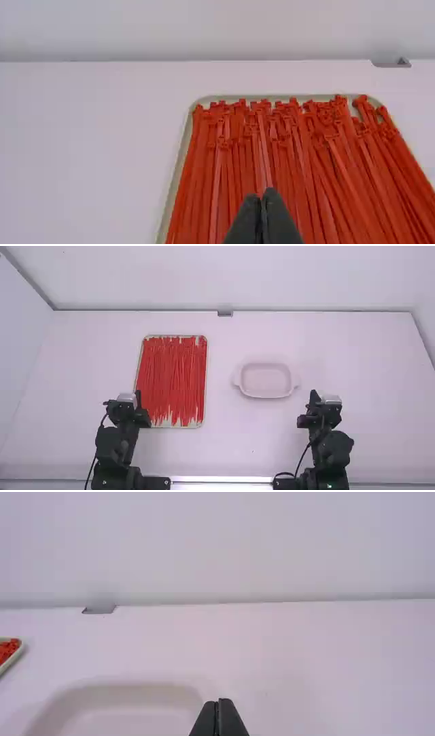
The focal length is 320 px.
Measured left/right from the fingertips, the tray seen at 189,125 sits 4 inches left.
The axial distance from the jaws to the tray seen at 189,125 is 11 inches.
